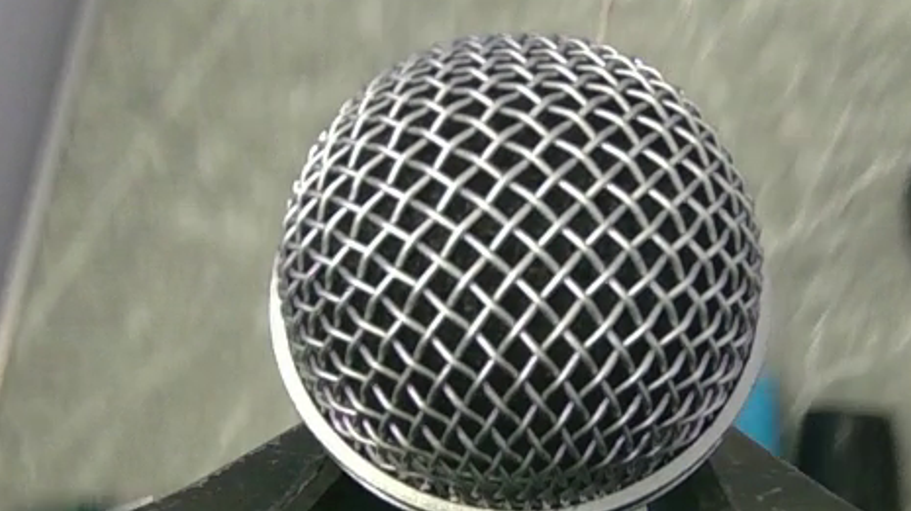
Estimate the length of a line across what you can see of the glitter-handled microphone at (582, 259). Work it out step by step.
Actual span ≈ 5.3 cm
Opposite edges: (349, 472), (715, 139)
Span in pixels = √((715 - 349)² + (472 - 139)²) = 495 px
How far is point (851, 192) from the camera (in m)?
0.395
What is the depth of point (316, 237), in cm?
8.7
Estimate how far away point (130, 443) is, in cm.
40.9
